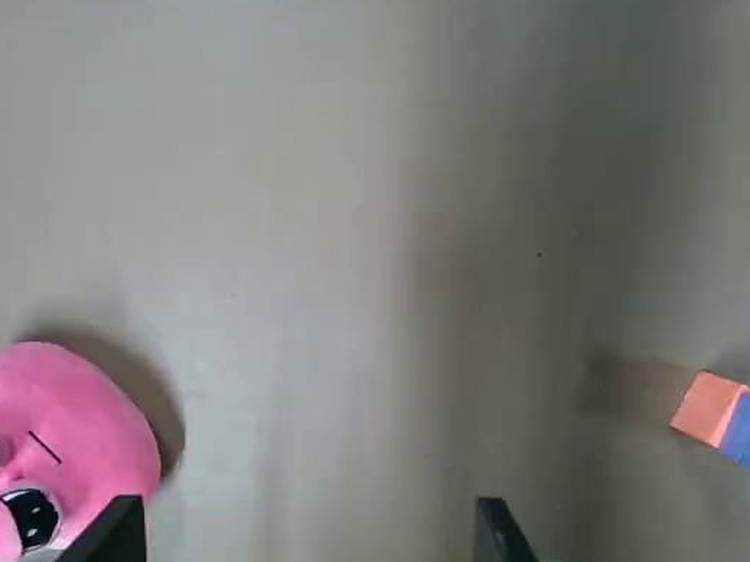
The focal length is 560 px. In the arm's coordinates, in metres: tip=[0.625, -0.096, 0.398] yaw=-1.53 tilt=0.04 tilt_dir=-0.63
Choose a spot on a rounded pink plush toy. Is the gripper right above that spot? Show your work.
Rounded pink plush toy: pixel (43, 441)
Going straight down, the gripper lands at: (331, 335)
Gap right in the picture ~ -0.224 m
Gap up in the picture ~ -0.067 m
Picture right, in the arm's axes = (cos(yaw), sin(yaw)) = (cos(-1.53), sin(-1.53)) = (0.041, -0.999)
Picture up, in the arm's axes = (-sin(yaw), cos(yaw)) = (0.999, 0.041)
Move = gap right * picture right + gap up * picture up = -0.224 * (0.041, -0.999) + (-0.067) * (0.999, 0.041) = (-0.076, 0.221) m
New position = tip + move = (0.625, -0.096) + (-0.076, 0.221) = (0.549, 0.125) m
Length of the move = sqrt((-0.076)**2 + 0.221**2) = 0.234 m
Lined up (within 0.02 m)? 0.234 >= 0.02, so no
